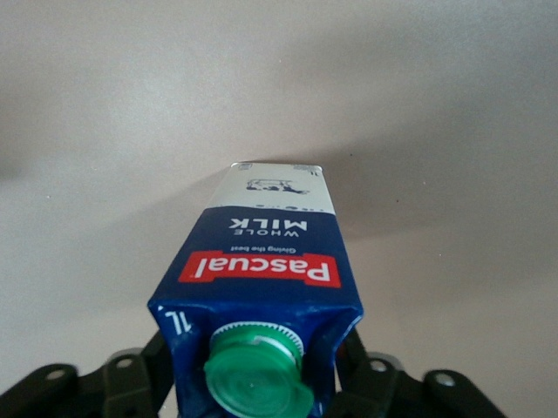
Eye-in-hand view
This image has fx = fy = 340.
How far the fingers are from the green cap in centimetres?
6.3
